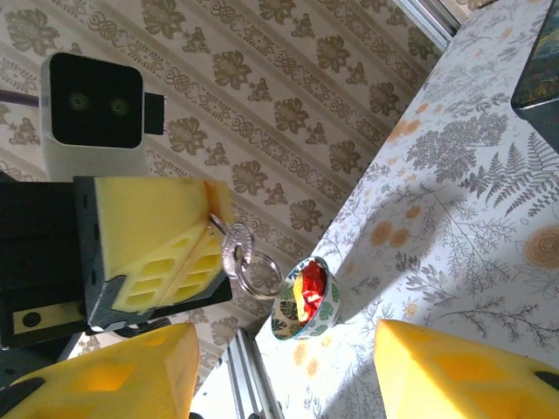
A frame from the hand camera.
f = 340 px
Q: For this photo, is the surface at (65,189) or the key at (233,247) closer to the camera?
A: The key at (233,247) is closer to the camera.
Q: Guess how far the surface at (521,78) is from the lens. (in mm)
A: Approximately 284mm.
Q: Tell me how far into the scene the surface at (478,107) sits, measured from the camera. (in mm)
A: Estimated at 449mm.
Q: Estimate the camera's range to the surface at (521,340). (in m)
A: It's roughly 0.257m from the lens.
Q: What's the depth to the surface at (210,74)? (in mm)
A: The depth is 596mm.
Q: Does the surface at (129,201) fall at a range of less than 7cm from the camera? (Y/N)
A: N.
